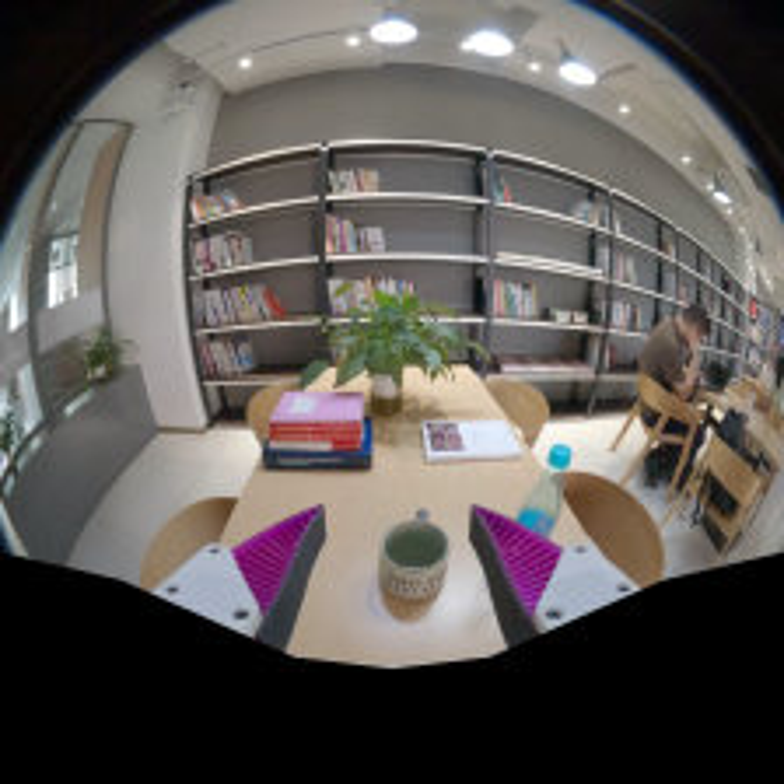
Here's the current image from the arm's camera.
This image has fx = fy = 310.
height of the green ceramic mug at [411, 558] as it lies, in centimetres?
9.4 cm
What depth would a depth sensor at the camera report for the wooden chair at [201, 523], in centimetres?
55.0 cm
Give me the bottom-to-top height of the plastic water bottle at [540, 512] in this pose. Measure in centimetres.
23.2 cm
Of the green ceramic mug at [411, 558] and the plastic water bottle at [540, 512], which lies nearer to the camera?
The plastic water bottle
